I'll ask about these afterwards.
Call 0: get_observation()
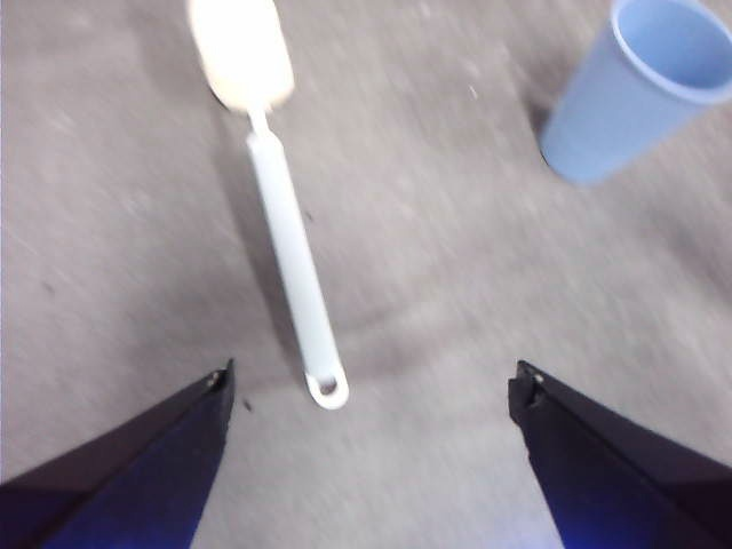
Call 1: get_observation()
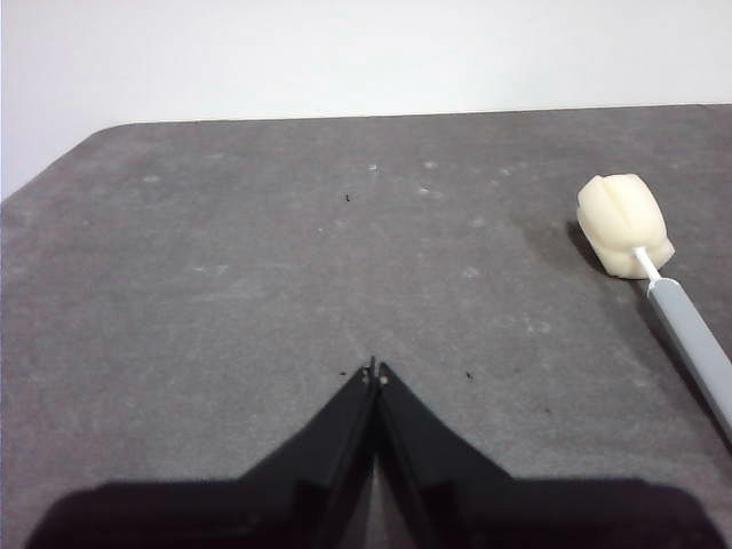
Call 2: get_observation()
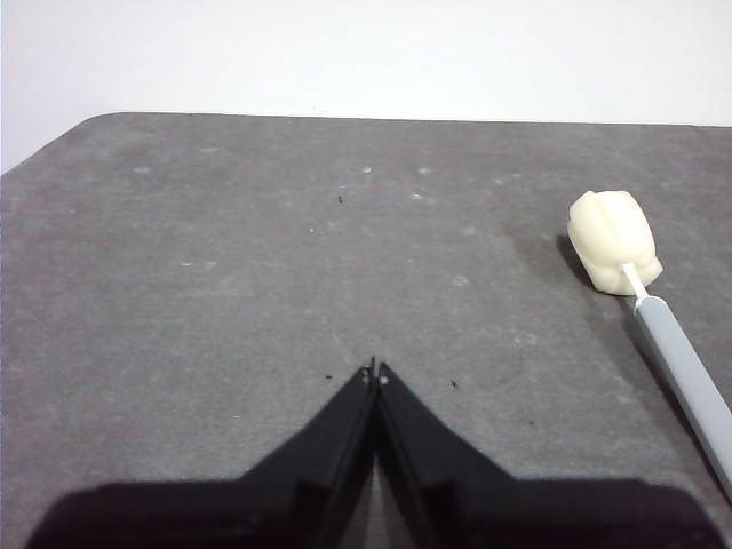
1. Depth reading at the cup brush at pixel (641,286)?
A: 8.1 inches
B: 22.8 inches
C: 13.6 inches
C
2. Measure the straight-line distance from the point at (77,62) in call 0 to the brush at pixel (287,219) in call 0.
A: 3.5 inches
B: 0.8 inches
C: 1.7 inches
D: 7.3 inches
D
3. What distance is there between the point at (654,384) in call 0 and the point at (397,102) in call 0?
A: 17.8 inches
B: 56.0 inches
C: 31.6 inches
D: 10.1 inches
D
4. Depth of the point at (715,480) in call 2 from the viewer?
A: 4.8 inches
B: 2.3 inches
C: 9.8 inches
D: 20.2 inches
C
